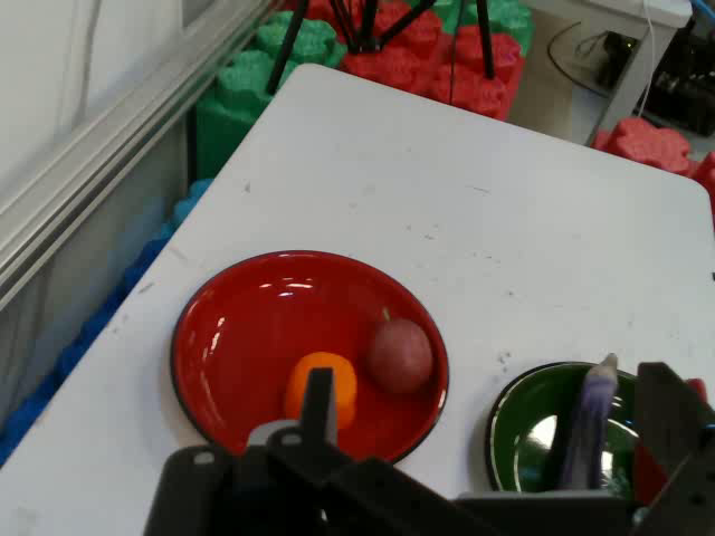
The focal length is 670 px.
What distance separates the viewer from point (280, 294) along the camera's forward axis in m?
0.662

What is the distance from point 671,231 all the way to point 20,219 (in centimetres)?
74.6

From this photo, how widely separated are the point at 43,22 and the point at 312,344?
0.420 metres

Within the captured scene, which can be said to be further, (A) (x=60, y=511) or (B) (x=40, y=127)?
(B) (x=40, y=127)

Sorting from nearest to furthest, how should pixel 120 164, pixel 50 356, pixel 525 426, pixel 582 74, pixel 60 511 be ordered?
pixel 60 511 < pixel 525 426 < pixel 120 164 < pixel 50 356 < pixel 582 74

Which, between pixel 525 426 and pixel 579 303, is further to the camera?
pixel 579 303

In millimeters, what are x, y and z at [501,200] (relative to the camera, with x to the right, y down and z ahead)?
(178, -83, 841)

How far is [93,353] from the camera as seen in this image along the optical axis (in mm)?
591

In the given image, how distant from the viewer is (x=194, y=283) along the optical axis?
0.667 m

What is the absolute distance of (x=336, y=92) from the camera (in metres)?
0.954

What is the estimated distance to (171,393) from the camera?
1.892ft

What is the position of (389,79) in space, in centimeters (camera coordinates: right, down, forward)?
(6.5, -39.1, 140.9)

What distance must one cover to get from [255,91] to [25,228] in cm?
55.4

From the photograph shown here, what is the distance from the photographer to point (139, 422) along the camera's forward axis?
1.817 feet

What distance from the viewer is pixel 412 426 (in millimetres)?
576

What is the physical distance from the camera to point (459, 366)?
652mm

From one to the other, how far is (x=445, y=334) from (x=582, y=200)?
1.042ft

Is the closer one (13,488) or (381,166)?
(13,488)

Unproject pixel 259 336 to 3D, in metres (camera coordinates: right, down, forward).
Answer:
(-0.091, 0.065, 0.627)

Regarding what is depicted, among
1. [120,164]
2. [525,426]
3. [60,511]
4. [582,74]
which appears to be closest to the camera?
[60,511]

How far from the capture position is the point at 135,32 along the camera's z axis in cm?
86.7

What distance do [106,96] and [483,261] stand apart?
50.1 centimetres

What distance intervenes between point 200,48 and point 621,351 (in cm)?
70.6
